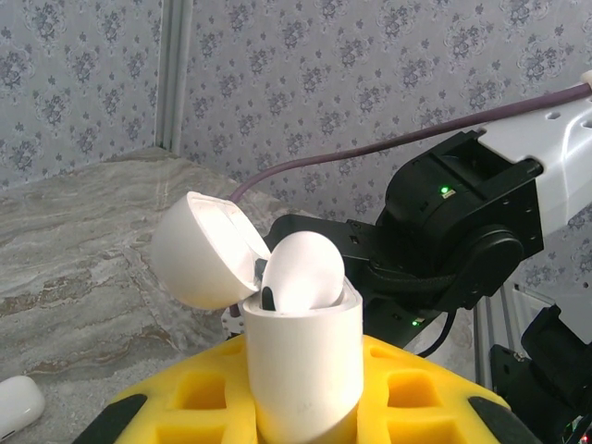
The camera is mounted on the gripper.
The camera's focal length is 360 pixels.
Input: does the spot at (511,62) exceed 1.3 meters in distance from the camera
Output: no
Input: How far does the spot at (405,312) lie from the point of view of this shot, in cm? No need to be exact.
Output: 20 centimeters
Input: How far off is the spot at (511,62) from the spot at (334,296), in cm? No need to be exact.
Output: 64 centimeters
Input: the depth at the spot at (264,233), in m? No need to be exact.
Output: 0.61 meters
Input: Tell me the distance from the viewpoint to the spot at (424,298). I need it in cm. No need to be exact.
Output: 19 centimeters
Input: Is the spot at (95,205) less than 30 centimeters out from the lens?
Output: no
